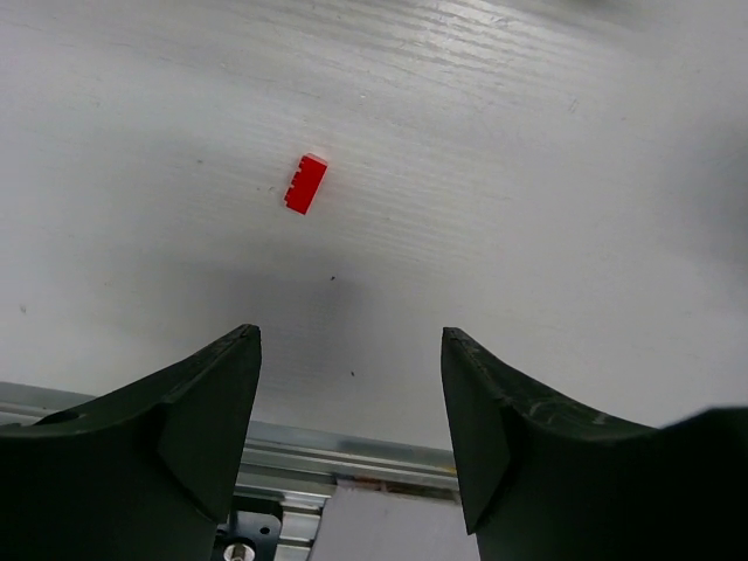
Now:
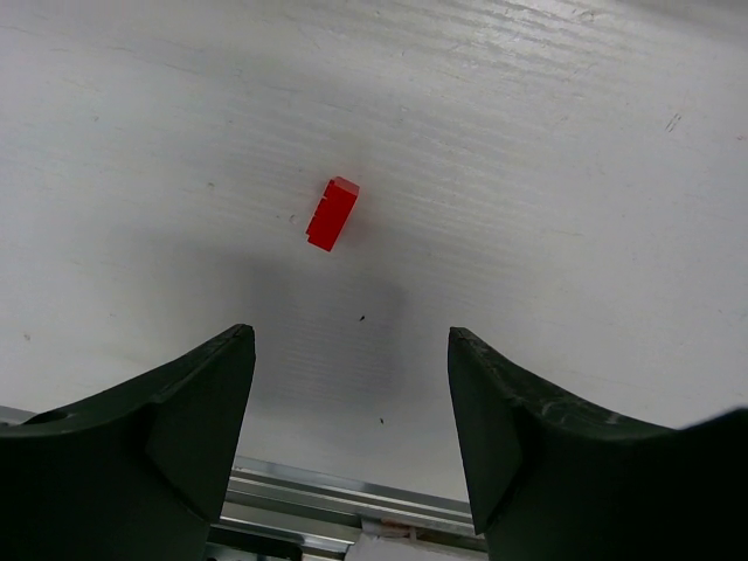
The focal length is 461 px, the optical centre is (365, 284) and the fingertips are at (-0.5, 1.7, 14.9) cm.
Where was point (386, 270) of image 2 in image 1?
[352, 233]
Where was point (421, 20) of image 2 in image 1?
[374, 23]
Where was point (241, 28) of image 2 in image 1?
[226, 28]
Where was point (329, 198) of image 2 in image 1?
[302, 169]
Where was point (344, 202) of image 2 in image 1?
[315, 173]
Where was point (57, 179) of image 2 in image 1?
[60, 159]
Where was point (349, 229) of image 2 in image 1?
[320, 196]
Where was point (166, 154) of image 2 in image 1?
[160, 136]
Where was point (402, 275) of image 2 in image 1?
[366, 237]
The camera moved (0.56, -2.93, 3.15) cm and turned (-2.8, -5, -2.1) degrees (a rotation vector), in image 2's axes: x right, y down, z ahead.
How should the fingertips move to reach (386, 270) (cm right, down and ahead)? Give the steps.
In image 1: (352, 233)
Lens distortion: small
With the camera's turn undone = (352, 233) rotated by (2.8, 5, 2.1) degrees = (395, 210)
Disparity in y = 210 - 270 = -60 px
Pixels from centre = 210 - 284 = -74 px
Depth = (focal length * move down - pixels from centre * move ahead) / disparity = (461 * (-2.93) - (-74) * 3.15) / (-60) = (-1350.73 - (-233.1)) / (-60) = -1117.63 / (-60) = 18.6 cm
Right of the camera = (x - centre x) * depth / focal length = (386 - 365) * 18.6 / 461 = 0.8 cm
Down from the camera = (y - centre y) * depth / focal length = (270 - 284) * 18.6 / 461 = -0.6 cm
From the fingertips = (right, down, depth) - fingertips = (0.8, -0.6, 18.6) - (-0.5, 1.7, 14.9) = (1.3, -2.3, 3.7) cm
Would closing now pinch that exact spot? no
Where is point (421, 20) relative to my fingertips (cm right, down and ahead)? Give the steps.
In image 1: (374, 23)
Lens distortion: small
With the camera's turn undone = (374, 23) rotated by (2.8, 5, 2.1) degrees = (426, -8)
Disparity in y = -8 - 20 = -28 px
Pixels from centre = -8 - 284 = -292 px
Depth = (focal length * move down - pixels from centre * move ahead) / disparity = (461 * (-2.93) - (-292) * 3.15) / (-28) = (-1350.73 - (-919.8)) / (-28) = -430.93 / (-28) = 15.4 cm
Right of the camera = (x - centre x) * depth / focal length = (421 - 365) * 15.4 / 461 = 1.9 cm
Down from the camera = (y - centre y) * depth / focal length = (20 - 284) * 15.4 / 461 = -8.8 cm
From the fingertips = (right, down, depth) - fingertips = (1.9, -8.8, 15.4) - (-0.5, 1.7, 14.9) = (2.4, -10.5, 0.5) cm
Would closing now pinch that exact spot? no
